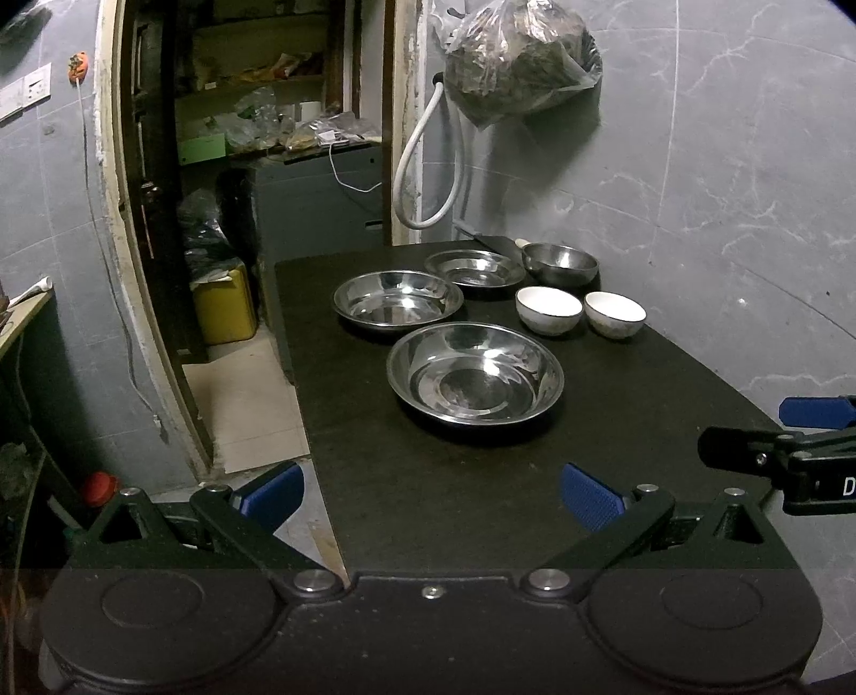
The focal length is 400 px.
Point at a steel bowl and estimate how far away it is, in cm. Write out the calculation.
Location: (471, 375)
Edges: (387, 374), (563, 374)
Size in pixels = 563 - 387 = 176 px
Physical size: about 16.4 cm
Depth = focal length * physical size / size in pixels = 400 * 16.4 / 176 = 37.3 cm
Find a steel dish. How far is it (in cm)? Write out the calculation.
Location: (461, 266)
Edges: (425, 265), (525, 271)
Size in pixels = sqrt((525 - 425)^2 + (271 - 265)^2) = 100 px
Physical size: about 15.6 cm
Depth = focal length * physical size / size in pixels = 400 * 15.6 / 100 = 62.4 cm
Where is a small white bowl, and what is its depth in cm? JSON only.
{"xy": [548, 310], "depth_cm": 48.9}
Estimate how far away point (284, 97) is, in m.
1.619
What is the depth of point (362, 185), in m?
1.229
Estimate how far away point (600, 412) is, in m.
0.366
